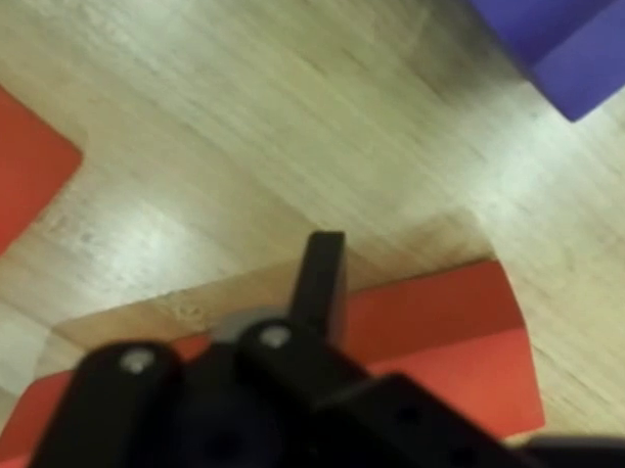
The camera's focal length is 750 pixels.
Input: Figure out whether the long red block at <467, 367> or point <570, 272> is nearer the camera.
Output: The long red block at <467, 367>
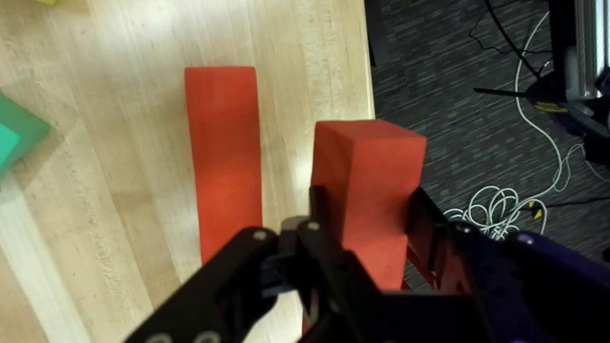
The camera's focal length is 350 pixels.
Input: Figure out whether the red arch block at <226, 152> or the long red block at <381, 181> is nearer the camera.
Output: The long red block
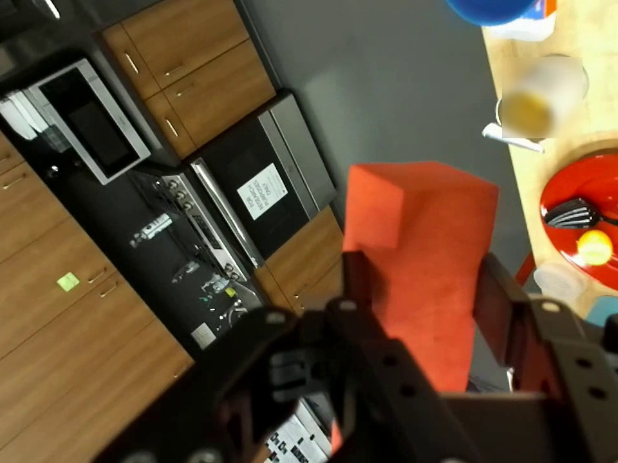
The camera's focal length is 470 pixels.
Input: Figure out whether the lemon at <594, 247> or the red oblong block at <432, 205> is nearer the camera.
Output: The red oblong block
